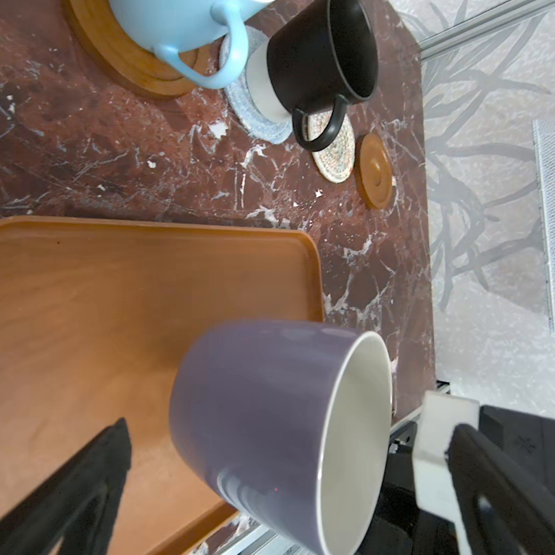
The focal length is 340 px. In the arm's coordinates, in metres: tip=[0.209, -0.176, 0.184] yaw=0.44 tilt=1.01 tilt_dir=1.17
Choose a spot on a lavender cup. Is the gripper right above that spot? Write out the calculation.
Lavender cup: pixel (281, 395)
Where the gripper would land: (60, 369)
Gap right in the image ≈ 0.032 m
Gap up in the image ≈ 0.002 m
Image right, in the arm's axes = (cos(yaw), sin(yaw)) = (cos(0.44), sin(0.44)) = (0.905, 0.426)
Image up, in the arm's axes = (-sin(yaw), cos(yaw)) = (-0.426, 0.905)
Move = gap right × image right + gap up × image up = 0.032 × (0.905, 0.426) + 0.002 × (-0.426, 0.905) = (0.028, 0.015) m
Target = tip + move = (0.209, -0.176) + (0.028, 0.015) = (0.237, -0.161) m
Distance to move = √(0.028² + 0.015²) = 0.032 m
Lined up (within 0.02 m)? 0.032 ≥ 0.02, so no
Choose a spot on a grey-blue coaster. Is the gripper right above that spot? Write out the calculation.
Grey-blue coaster: pixel (274, 132)
Where the gripper would land: (60, 369)
Gap right in the image ≈ 0.180 m
Gap up in the image ≈ 0.202 m
Image right, in the arm's axes = (cos(yaw), sin(yaw)) = (cos(0.44), sin(0.44)) = (0.905, 0.426)
Image up, in the arm's axes = (-sin(yaw), cos(yaw)) = (-0.426, 0.905)
Move = gap right × image right + gap up × image up = 0.180 × (0.905, 0.426) + 0.202 × (-0.426, 0.905) = (0.077, 0.259) m
Target = tip + move = (0.209, -0.176) + (0.077, 0.259) = (0.286, 0.083) m
Distance to move = √(0.077² + 0.259²) = 0.270 m
Lined up (within 0.02 m)? 0.270 ≥ 0.02, so no
